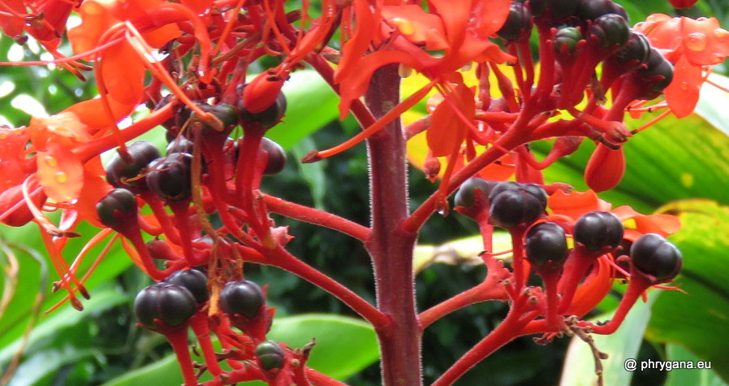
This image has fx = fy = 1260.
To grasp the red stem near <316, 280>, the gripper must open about 0.2 cm.
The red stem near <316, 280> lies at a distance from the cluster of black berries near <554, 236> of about 4.3 cm.
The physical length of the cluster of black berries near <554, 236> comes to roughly 3.9 cm.
